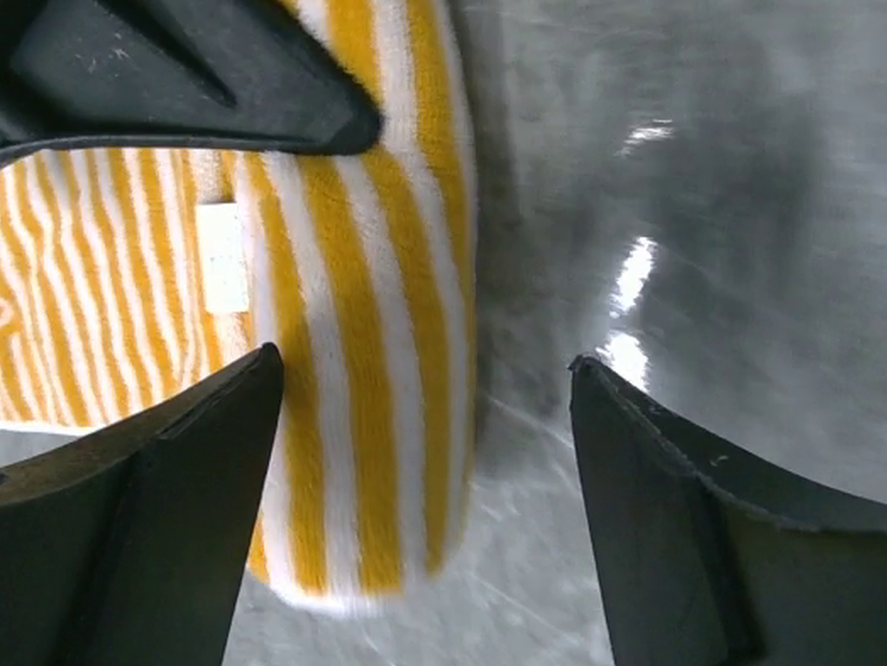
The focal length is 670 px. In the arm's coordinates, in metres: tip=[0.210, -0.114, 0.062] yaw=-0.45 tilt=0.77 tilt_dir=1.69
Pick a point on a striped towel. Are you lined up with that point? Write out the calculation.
Striped towel: pixel (75, 322)
Spot straight below the gripper: (477, 334)
Gap right in the picture ~ -0.196 m
Gap up in the picture ~ -0.030 m
Picture right, in the arm's axes = (cos(yaw), sin(yaw)) = (cos(-0.45), sin(-0.45)) = (0.900, -0.435)
Picture up, in the arm's axes = (-sin(yaw), cos(yaw)) = (0.435, 0.900)
Move = gap right * picture right + gap up * picture up = -0.196 * (0.900, -0.435) + (-0.030) * (0.435, 0.900) = (-0.189, 0.058) m
New position = tip + move = (0.210, -0.114) + (-0.189, 0.058) = (0.021, -0.056) m
Length of the move = sqrt((-0.189)**2 + 0.058**2) = 0.198 m
Lined up (within 0.02 m)? 0.198 >= 0.02, so no
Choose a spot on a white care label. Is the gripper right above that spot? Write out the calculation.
White care label: pixel (225, 283)
Spot straight below the gripper: (477, 334)
Gap right in the picture ~ -0.087 m
Gap up in the picture ~ 0.003 m
Picture right, in the arm's axes = (cos(yaw), sin(yaw)) = (cos(-0.45), sin(-0.45)) = (0.900, -0.435)
Picture up, in the arm's axes = (-sin(yaw), cos(yaw)) = (0.435, 0.900)
Move = gap right * picture right + gap up * picture up = -0.087 * (0.900, -0.435) + 0.003 * (0.435, 0.900) = (-0.077, 0.041) m
New position = tip + move = (0.210, -0.114) + (-0.077, 0.041) = (0.133, -0.073) m
Length of the move = sqrt((-0.077)**2 + 0.041**2) = 0.087 m
Lined up (within 0.02 m)? 0.087 >= 0.02, so no
